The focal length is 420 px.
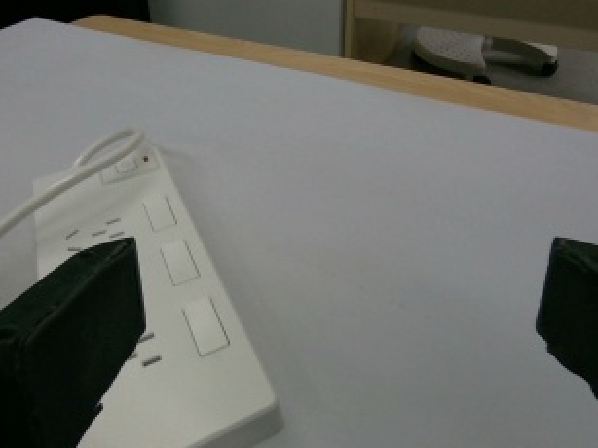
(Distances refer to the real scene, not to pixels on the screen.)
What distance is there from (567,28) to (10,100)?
137.6 cm

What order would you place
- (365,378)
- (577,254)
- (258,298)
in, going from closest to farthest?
(577,254) < (365,378) < (258,298)

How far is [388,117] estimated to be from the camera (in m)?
0.37

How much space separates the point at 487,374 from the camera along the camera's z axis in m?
0.20

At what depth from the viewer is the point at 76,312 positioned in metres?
0.07

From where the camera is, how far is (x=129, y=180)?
0.27 meters

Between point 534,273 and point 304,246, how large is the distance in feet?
0.44

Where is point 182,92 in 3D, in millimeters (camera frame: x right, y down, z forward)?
(-115, -129, 415)

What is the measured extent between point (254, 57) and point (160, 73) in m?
0.12

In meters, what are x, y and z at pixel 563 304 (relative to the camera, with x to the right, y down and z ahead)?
(0.053, 0.016, 0.084)

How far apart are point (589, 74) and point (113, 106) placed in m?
2.00

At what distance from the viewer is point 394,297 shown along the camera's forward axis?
0.764 ft

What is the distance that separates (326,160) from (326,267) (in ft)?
0.35

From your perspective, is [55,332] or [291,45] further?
[291,45]

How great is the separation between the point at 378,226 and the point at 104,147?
0.705 ft

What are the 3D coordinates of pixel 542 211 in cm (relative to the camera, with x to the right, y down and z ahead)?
(16.2, -0.8, 28.0)

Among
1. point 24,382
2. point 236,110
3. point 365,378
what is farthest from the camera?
point 236,110

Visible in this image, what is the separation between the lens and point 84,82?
17.20 inches

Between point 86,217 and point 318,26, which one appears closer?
point 86,217

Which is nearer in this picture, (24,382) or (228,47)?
(24,382)

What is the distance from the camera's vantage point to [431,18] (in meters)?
1.32

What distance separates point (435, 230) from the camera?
270mm

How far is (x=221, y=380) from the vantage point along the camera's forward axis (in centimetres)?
17.6
